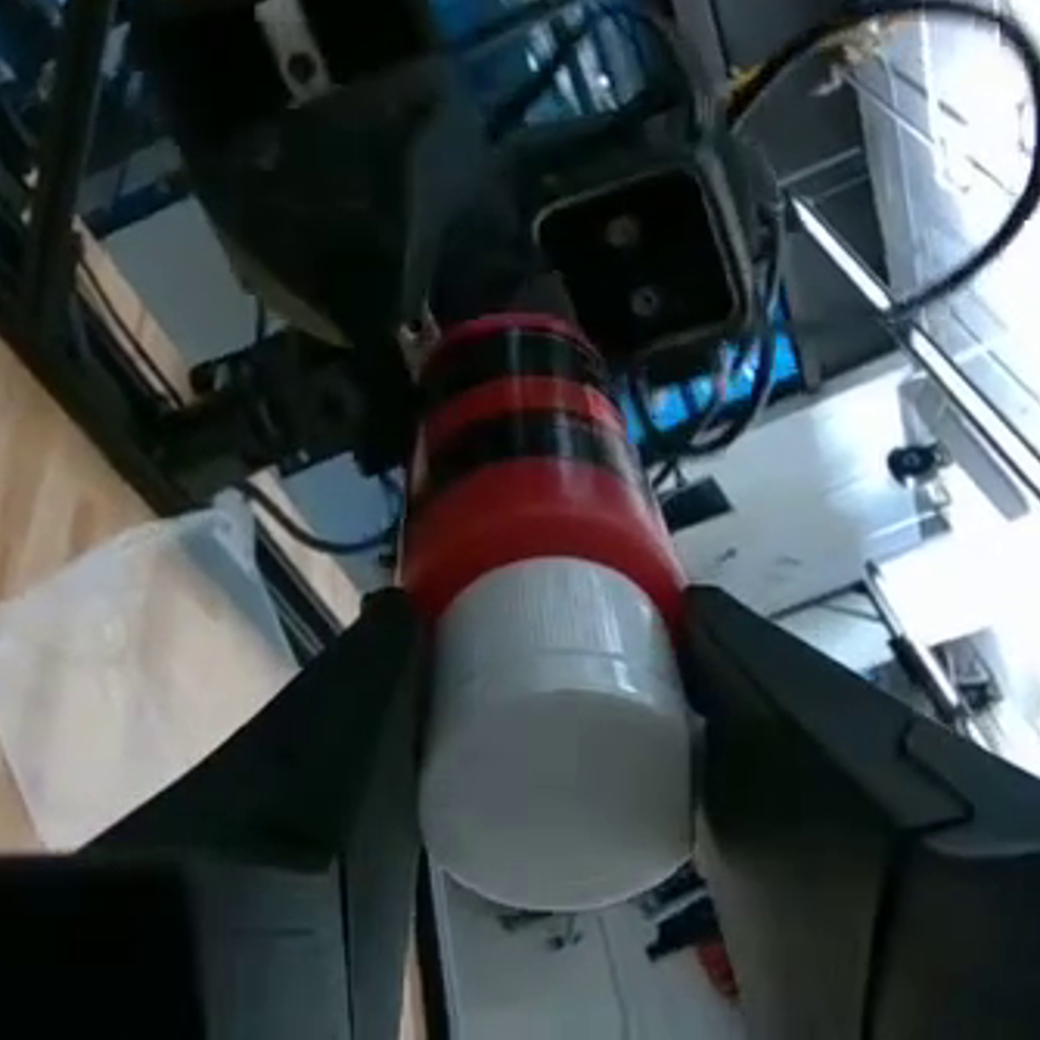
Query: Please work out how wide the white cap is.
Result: approx. 2.2 centimeters
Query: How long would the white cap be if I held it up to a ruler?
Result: approx. 3.3 centimeters
